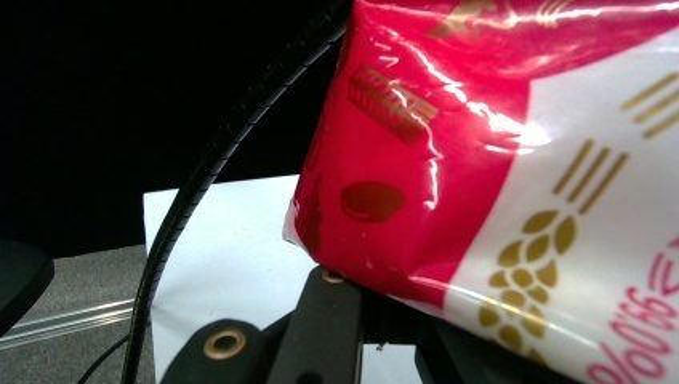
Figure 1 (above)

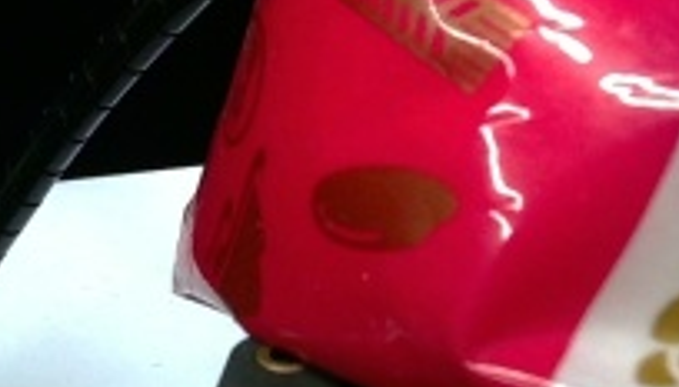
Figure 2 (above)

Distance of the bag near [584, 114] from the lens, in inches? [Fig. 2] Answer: About 2.4 inches
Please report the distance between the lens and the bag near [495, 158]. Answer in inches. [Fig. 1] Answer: About 2.4 inches
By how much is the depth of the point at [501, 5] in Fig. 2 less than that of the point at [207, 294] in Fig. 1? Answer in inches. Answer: 7.8 inches
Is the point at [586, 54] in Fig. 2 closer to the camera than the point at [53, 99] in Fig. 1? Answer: Yes
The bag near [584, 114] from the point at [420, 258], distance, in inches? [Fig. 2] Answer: About 0.7 inches
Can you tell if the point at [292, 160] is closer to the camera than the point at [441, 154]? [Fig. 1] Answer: No
